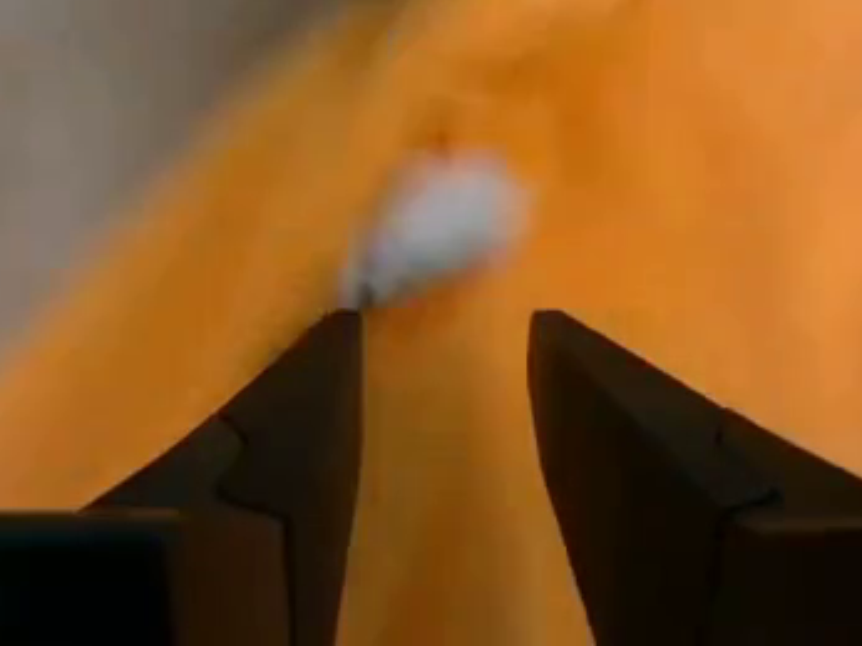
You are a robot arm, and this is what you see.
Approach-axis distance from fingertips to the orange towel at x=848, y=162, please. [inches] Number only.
2.1
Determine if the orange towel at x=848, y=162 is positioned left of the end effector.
no
